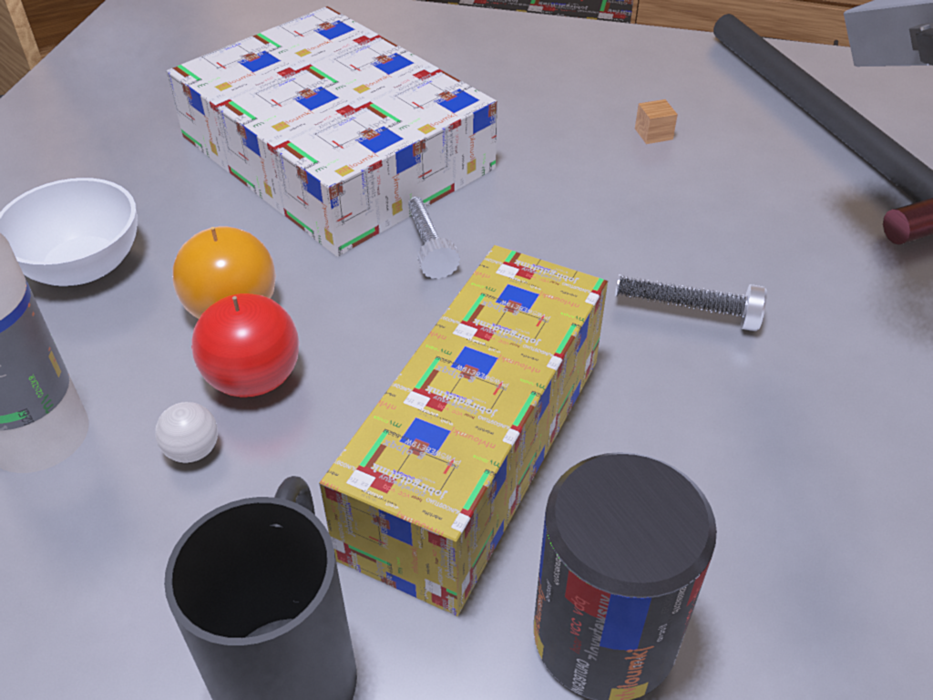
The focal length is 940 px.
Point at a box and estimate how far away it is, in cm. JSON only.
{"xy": [465, 428], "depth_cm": 48.4}
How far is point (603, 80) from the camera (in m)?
0.864
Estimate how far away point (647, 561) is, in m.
0.389
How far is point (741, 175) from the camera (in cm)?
76.1
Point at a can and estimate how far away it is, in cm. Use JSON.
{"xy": [620, 573], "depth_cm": 38.5}
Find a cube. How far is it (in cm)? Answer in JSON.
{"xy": [655, 121], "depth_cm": 77.8}
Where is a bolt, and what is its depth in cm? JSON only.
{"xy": [709, 300], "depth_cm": 62.9}
